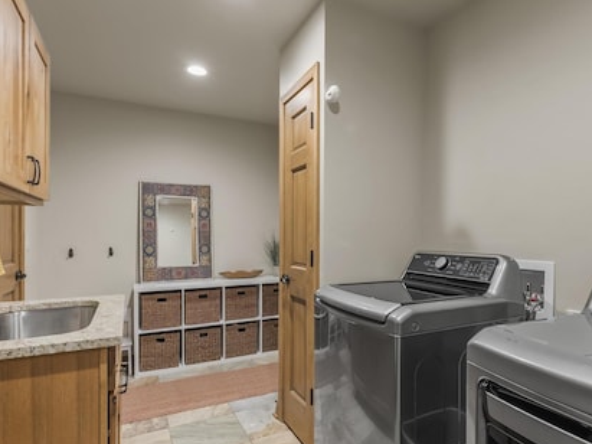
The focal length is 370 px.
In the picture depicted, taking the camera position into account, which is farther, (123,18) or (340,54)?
(123,18)

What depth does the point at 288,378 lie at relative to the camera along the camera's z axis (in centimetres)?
233

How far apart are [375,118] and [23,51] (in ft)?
5.11

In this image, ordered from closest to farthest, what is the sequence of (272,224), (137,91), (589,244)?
(589,244) < (137,91) < (272,224)

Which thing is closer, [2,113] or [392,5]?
[2,113]

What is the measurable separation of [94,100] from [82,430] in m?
3.31

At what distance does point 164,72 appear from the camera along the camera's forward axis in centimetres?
312

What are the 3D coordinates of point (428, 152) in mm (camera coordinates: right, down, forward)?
(808, -415, 2145)

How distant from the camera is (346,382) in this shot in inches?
55.0

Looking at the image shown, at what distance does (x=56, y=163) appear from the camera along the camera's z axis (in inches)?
142

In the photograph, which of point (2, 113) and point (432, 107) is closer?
point (2, 113)

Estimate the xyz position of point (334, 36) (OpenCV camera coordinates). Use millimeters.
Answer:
(225, -979, 1996)

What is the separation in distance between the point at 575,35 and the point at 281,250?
74.4 inches

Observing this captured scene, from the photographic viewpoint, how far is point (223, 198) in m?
4.12

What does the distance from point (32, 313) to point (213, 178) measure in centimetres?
241

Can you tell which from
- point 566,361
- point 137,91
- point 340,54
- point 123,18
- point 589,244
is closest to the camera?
point 566,361

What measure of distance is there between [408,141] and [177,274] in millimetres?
2749

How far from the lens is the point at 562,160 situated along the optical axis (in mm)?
1414

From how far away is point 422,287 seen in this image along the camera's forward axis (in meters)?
1.70

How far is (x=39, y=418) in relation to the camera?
117cm

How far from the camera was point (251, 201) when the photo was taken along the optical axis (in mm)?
4238

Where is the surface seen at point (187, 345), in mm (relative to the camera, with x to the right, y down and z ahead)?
(-956, 1141, 3509)

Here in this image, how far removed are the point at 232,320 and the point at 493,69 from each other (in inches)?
119
